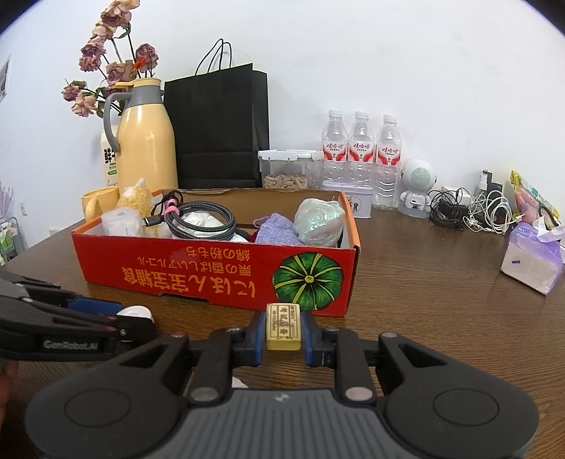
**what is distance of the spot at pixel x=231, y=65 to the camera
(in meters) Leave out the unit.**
0.552

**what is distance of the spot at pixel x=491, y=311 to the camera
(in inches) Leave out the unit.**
8.9

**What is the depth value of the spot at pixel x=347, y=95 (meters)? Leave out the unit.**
0.534

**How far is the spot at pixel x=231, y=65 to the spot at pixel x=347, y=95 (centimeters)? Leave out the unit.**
31.4

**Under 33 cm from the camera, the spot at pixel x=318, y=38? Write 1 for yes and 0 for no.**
0

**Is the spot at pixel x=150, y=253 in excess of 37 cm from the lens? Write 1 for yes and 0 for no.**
0

